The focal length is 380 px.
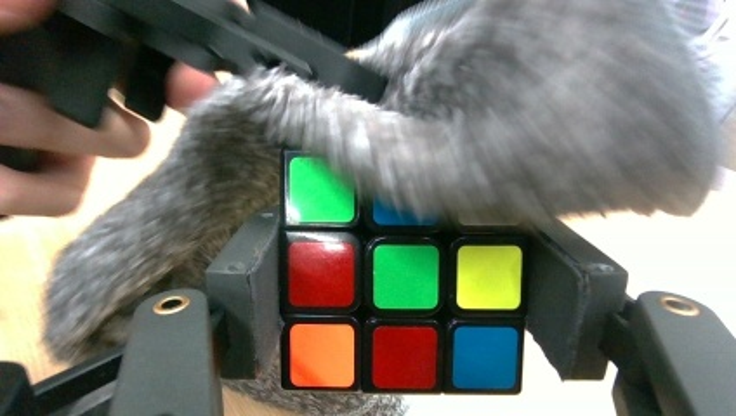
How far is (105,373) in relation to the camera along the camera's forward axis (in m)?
0.061

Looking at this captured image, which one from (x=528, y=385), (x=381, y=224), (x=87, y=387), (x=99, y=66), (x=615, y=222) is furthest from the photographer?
(x=615, y=222)

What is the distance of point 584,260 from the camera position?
0.233 feet

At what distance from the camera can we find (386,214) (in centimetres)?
8.3

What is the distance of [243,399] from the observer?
0.177 meters

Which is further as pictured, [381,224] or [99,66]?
[99,66]

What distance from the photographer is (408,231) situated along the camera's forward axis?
0.276 ft

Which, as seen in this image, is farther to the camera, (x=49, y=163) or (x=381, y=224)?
(x=49, y=163)

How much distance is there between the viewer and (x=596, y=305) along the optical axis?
2.68 inches

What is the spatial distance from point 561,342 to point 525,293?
0.046 feet

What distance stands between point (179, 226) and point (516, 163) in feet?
0.314

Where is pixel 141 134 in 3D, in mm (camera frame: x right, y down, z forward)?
(-84, -28, 140)

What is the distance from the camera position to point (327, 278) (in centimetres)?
8.5

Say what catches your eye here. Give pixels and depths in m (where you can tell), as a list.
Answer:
- grey cloth (521, 122)
- scrambled puzzle cube (403, 300): 0.085 m

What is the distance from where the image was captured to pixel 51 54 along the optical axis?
11.0 cm

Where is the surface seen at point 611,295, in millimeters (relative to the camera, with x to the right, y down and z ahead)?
(44, 16, 68)

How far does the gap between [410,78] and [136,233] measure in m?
0.096

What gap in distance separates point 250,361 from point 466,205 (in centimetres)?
5.9
